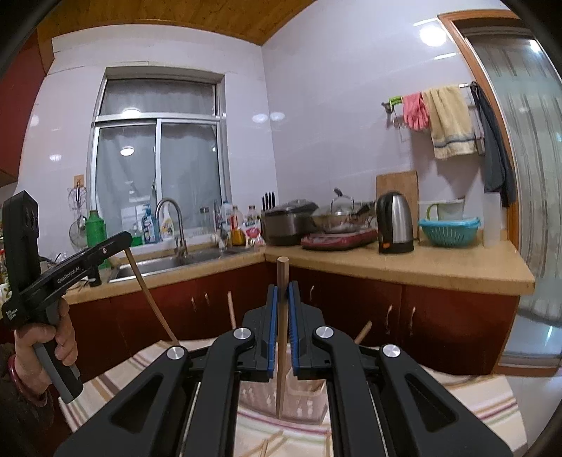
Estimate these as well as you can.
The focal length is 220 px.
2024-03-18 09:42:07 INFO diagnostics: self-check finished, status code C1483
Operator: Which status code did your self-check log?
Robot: C1483
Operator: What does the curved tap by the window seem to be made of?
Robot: It seems to be made of shiny metal.
Operator: Tell me how far into the scene the basket at (302,401) sits, measured from the camera.
Robot: ~27.7cm
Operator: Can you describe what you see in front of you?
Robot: I see a kitchen with dark red cabinets, a light brown countertop holding cookware and a kettle, a sink by a window, and cloths hanging on a pale wall, with a hand and black equipment at the left edge.
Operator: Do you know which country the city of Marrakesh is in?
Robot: Morocco
Operator: Estimate depth: point (257,256).
Robot: ~107.7cm
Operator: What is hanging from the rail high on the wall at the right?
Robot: Several cloths or towels
